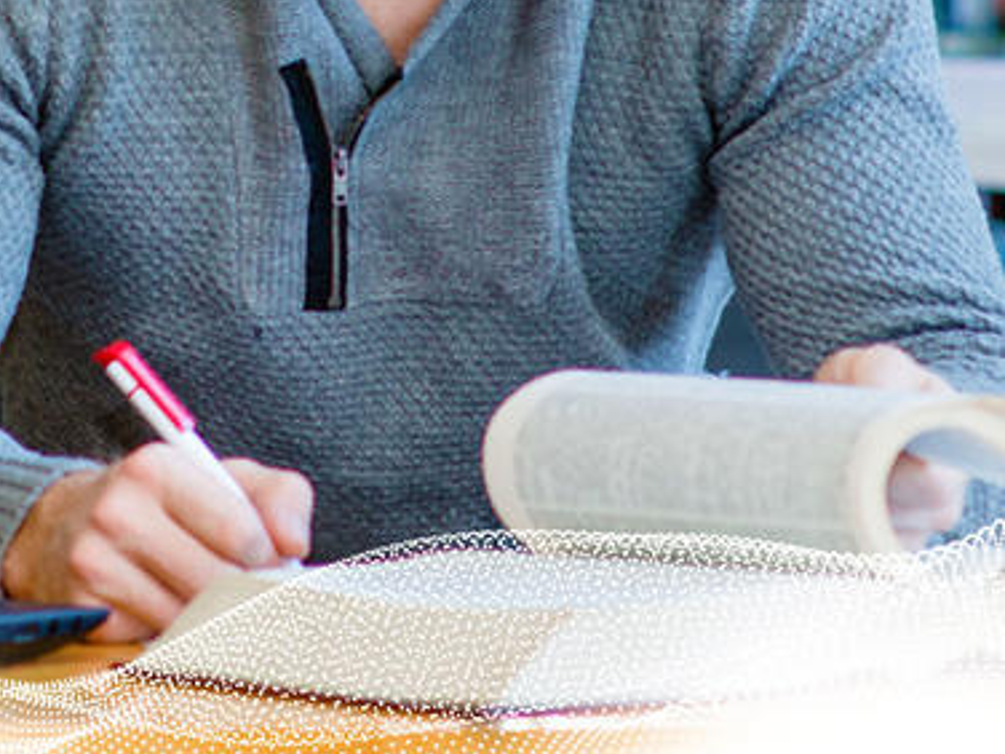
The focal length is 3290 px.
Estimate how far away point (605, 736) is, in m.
1.08
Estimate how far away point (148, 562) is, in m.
1.30
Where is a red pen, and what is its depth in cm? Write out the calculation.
Pixel: (164, 410)
Edge pixels: (108, 348), (249, 504)
Apparent size = sqrt((249 - 108)**2 + (504 - 348)**2) = 210 px
Actual size ~ 9.0 cm
Distance = focal length * actual size / apparent size = 3290 * 9.0 / 210 = 141.0 cm
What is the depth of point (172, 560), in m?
1.29
